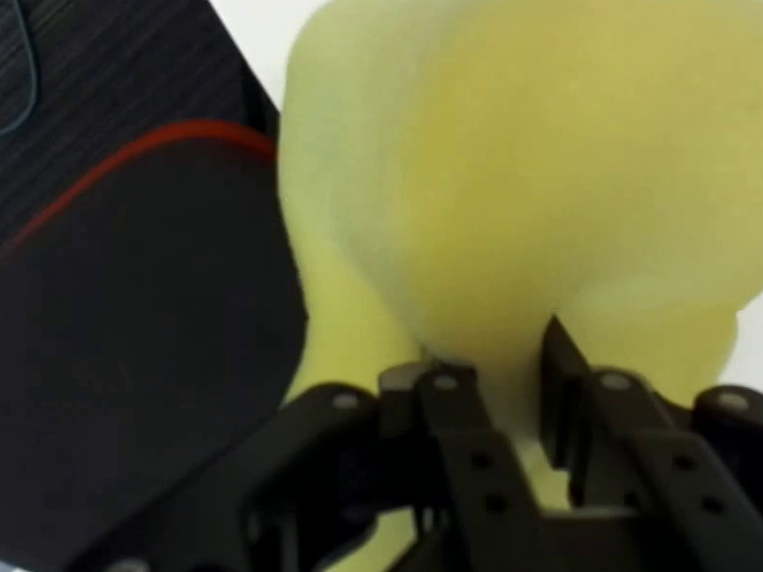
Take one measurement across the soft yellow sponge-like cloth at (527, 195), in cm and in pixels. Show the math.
True span ~ 11.5 cm
Endpoints: (286, 92), (757, 294)
Span in the image = sqrt((757 - 286)**2 + (294 - 92)**2) = 512 px
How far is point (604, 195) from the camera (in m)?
0.131
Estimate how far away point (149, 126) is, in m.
0.958
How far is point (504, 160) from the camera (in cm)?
12.3
